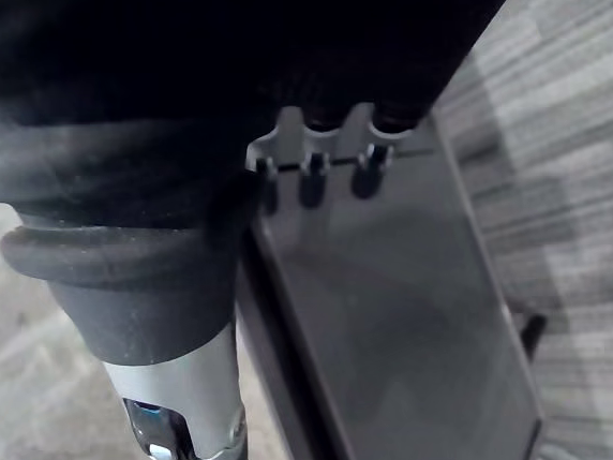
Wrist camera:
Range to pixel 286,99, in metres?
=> Roughly 0.064 m.
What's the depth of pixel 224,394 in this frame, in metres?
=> The depth is 0.084 m.
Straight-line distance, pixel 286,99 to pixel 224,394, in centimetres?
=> Straight line: 7.5 cm.
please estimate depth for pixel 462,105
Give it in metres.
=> Estimated at 0.590 m.
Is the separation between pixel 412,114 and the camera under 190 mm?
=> yes
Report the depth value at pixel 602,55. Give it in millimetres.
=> Looks like 458 mm.
